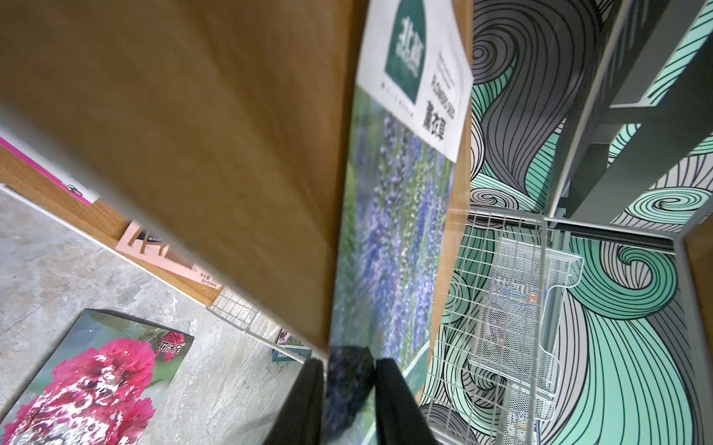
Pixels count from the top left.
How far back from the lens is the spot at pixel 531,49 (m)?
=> 0.319 metres.
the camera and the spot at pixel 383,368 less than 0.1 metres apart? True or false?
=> True.
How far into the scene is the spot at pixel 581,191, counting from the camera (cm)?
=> 28.4 centimetres.
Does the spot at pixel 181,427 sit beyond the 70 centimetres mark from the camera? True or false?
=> False.
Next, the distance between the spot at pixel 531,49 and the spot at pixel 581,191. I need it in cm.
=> 17.2 centimetres.
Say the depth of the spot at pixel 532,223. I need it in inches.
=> 25.3 inches.
